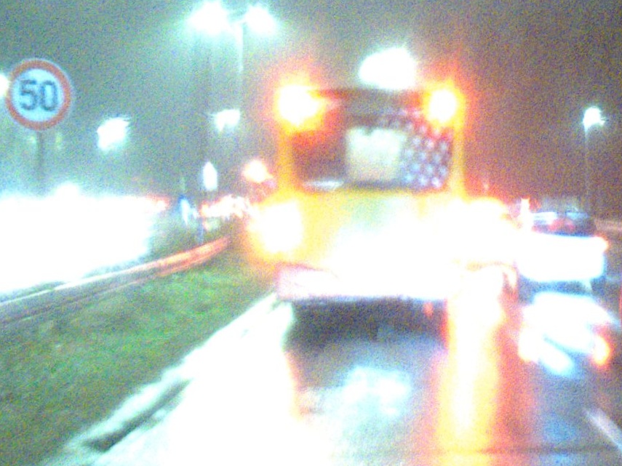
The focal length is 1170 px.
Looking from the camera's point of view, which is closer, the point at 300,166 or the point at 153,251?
the point at 300,166

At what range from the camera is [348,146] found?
49.2 feet

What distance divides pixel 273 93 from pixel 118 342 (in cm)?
369

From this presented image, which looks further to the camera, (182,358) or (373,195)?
(373,195)

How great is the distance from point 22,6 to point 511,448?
745 centimetres

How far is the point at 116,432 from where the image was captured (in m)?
8.59

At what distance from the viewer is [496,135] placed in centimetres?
6860

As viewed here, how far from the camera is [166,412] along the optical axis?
921cm

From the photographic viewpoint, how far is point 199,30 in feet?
87.4

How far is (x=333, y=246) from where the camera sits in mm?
15036

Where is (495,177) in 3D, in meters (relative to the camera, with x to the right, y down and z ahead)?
(10.90, -3.13, 68.76)

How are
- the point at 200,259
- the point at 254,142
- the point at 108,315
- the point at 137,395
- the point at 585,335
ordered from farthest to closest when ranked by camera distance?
the point at 254,142, the point at 200,259, the point at 585,335, the point at 108,315, the point at 137,395

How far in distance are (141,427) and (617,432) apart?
3388mm

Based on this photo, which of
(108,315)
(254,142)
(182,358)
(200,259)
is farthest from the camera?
(254,142)

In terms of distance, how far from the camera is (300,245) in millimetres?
15070

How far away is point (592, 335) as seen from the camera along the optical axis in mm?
20957

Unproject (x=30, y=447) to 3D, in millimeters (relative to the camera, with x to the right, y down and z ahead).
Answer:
(-1828, 1341, 7955)

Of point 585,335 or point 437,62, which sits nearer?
point 585,335

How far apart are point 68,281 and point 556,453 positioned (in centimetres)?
788

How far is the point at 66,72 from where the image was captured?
12780 mm

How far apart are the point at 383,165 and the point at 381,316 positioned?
6.05 feet

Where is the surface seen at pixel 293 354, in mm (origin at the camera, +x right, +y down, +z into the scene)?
(-219, 1483, 15167)

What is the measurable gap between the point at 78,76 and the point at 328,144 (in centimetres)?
350
